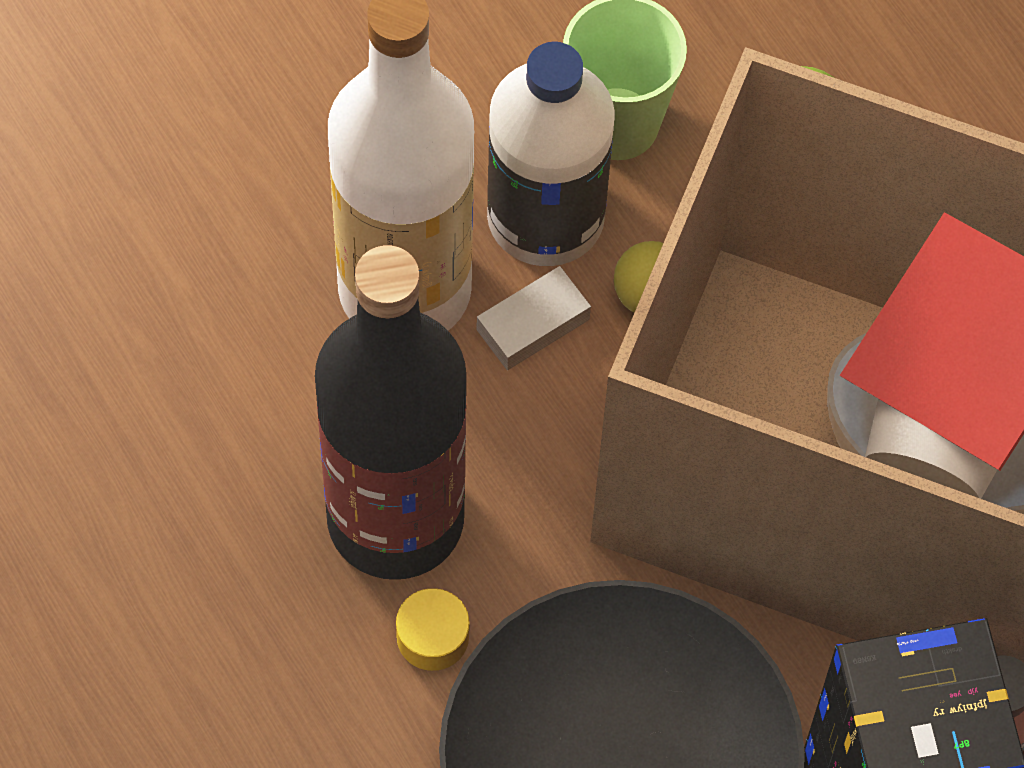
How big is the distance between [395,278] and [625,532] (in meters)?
0.296

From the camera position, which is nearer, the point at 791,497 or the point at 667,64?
the point at 791,497

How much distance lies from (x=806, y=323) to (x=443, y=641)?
286mm

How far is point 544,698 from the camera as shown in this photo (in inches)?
70.93

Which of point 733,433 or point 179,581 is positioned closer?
point 733,433

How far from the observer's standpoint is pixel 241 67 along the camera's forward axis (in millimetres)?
1967

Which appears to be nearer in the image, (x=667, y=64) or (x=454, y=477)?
(x=454, y=477)

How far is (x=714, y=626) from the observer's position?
1.787 metres

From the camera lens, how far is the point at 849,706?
1600 mm

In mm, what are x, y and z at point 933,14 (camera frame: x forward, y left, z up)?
(1991, -250, 219)

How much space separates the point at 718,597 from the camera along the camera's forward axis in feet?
6.025

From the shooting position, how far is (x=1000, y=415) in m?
1.686

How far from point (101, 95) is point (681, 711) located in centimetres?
50.1

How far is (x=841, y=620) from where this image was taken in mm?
1811

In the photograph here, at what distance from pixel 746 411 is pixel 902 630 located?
165mm

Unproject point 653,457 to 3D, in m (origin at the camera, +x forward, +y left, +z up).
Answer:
(1.714, -0.072, -0.037)

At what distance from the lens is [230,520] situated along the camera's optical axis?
6.069ft
